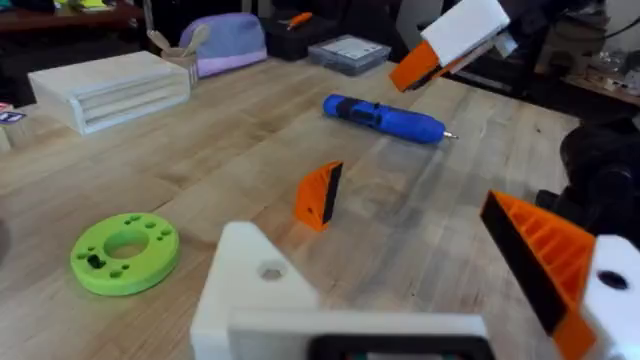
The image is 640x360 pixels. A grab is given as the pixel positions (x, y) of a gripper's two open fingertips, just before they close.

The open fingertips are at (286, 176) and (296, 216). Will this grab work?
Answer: No

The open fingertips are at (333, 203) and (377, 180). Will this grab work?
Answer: No

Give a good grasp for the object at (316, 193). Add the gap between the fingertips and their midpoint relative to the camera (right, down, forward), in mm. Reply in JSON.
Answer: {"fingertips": [[299, 177], [342, 199]], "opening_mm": 58, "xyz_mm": [3, 5, 402]}

